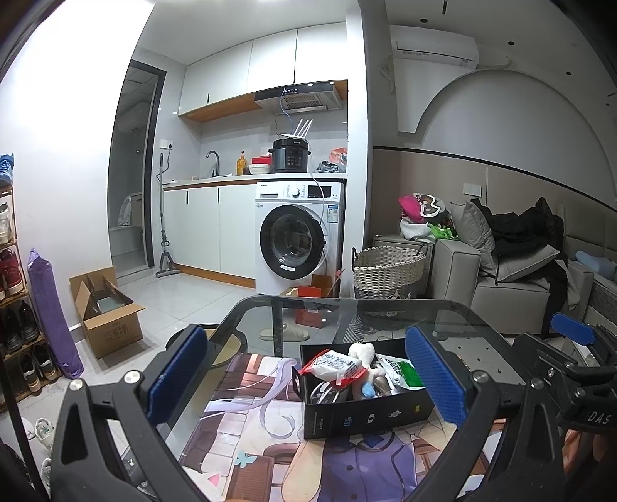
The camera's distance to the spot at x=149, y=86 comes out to 1.5m.
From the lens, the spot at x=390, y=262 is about 1.5m away.
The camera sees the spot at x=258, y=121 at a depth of 2.0m.
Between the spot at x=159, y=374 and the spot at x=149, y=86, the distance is 2.7m.
